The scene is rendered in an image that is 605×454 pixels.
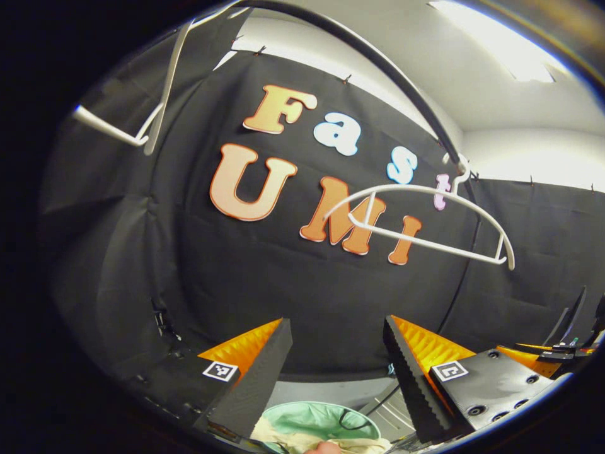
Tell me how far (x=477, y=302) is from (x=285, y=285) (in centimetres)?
117.9

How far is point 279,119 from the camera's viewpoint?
77.4 cm

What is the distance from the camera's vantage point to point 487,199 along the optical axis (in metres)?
1.030

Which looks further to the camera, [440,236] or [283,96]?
[440,236]

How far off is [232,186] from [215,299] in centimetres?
55.5

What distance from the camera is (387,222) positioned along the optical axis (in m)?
0.910

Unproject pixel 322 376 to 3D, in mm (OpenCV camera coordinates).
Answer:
(68, 1023, 899)

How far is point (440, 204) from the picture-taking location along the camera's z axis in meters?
0.994

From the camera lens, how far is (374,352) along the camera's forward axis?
0.943 m

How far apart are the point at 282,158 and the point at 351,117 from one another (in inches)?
16.73

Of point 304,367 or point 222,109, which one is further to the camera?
point 304,367

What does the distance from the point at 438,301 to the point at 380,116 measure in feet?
4.350

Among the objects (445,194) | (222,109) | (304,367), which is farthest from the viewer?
(304,367)

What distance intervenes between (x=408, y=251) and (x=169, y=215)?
1157 mm

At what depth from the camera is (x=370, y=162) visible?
873 mm

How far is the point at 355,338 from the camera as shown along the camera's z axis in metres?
0.914

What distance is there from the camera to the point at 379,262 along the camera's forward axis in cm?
91.3

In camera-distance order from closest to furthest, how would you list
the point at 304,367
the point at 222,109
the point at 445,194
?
1. the point at 445,194
2. the point at 222,109
3. the point at 304,367

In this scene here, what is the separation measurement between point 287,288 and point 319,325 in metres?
0.285

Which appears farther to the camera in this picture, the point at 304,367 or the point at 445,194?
the point at 304,367

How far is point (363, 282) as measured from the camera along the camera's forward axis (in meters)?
0.905

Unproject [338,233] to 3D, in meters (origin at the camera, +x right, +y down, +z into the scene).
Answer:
(0.157, 0.033, 0.868)

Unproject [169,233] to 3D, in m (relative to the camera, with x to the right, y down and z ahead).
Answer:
(-0.584, 0.029, 0.742)
